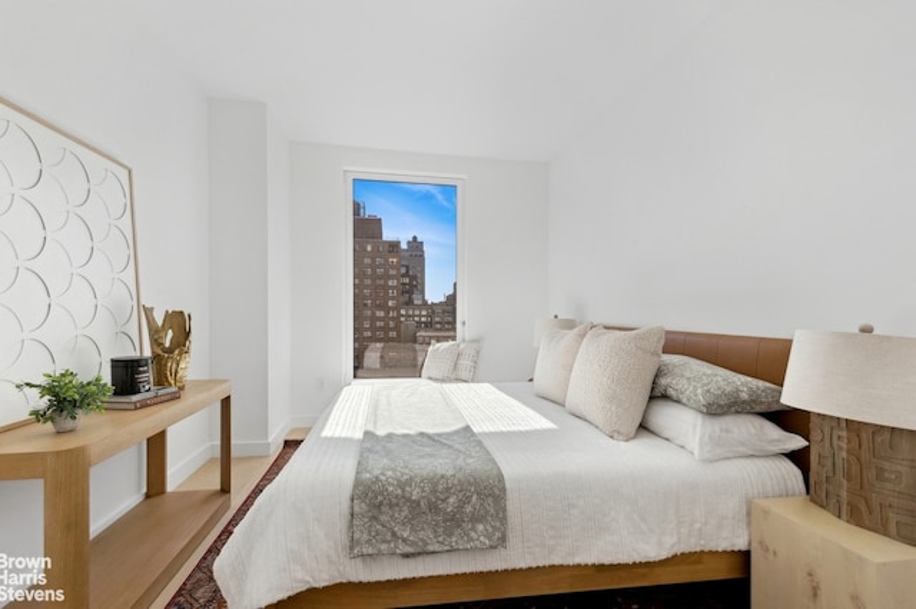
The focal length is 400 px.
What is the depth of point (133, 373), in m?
1.796
